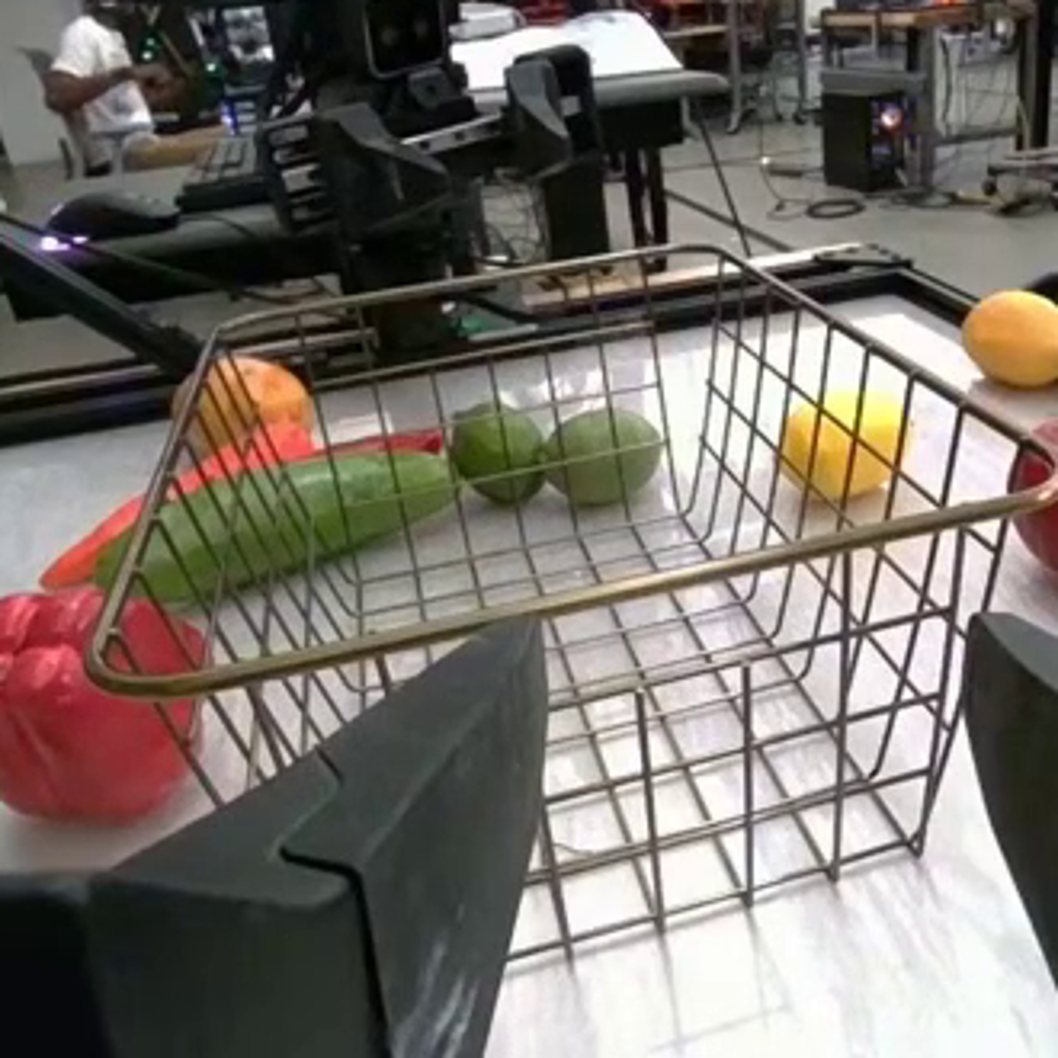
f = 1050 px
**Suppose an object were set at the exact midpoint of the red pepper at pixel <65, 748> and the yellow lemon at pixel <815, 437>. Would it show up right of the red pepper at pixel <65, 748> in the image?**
yes

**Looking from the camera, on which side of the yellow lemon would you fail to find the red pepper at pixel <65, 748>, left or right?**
right

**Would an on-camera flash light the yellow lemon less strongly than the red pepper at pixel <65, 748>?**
yes

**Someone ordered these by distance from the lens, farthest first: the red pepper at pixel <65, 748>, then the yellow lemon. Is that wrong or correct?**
wrong

